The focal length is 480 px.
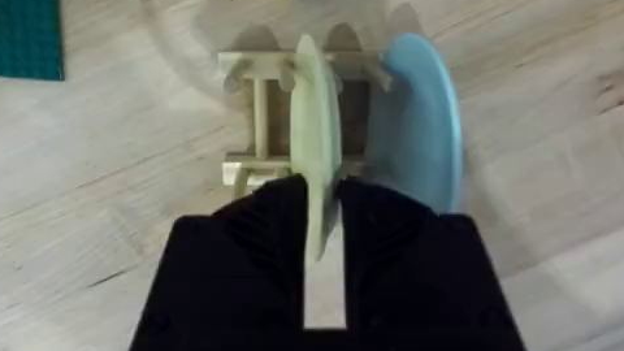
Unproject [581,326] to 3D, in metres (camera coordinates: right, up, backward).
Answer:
(0.213, -0.120, -0.376)

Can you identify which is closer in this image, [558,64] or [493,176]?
[558,64]

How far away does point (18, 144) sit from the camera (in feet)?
0.987

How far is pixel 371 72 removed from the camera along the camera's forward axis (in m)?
0.274

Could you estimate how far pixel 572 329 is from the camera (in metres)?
0.376

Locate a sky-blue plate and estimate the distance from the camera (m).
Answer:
(420, 124), 0.236 m

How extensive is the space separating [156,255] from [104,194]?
55 millimetres

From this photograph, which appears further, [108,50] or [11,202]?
[11,202]

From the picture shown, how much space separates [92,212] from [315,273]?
0.158 m

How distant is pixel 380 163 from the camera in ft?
0.937

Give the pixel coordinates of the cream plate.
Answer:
(315, 151)

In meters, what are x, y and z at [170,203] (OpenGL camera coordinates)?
(-0.094, -0.019, -0.320)

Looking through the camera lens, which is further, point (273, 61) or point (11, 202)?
point (11, 202)

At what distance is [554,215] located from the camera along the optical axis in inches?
13.39

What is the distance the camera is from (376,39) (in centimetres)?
29.0

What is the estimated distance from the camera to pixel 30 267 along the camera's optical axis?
33.1 cm

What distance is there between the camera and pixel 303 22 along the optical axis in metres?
0.284

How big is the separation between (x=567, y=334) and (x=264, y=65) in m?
0.315

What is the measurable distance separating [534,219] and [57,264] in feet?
1.101
